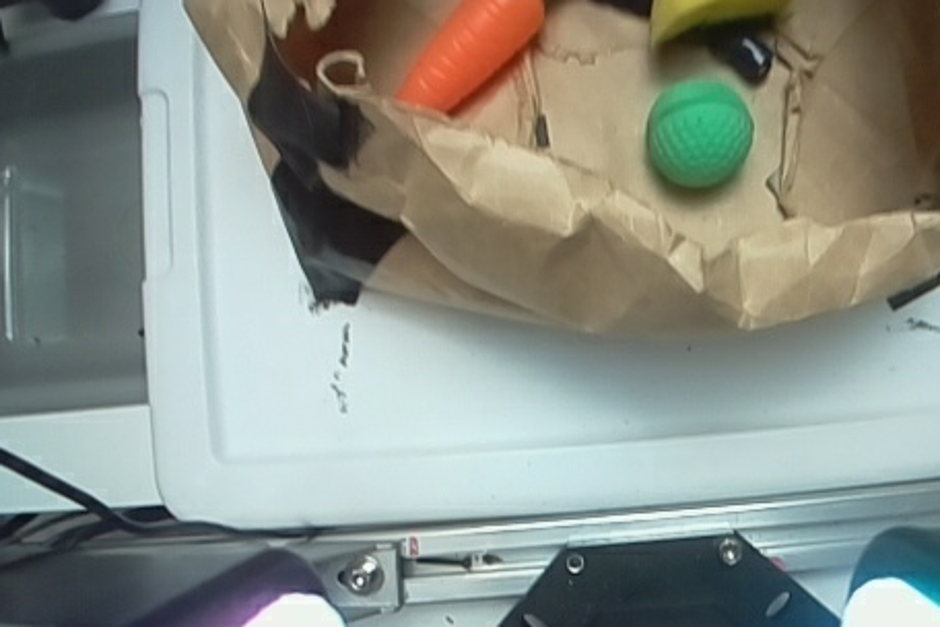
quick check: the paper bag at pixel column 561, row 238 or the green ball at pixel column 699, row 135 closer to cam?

The paper bag

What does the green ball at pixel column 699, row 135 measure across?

3.9 cm

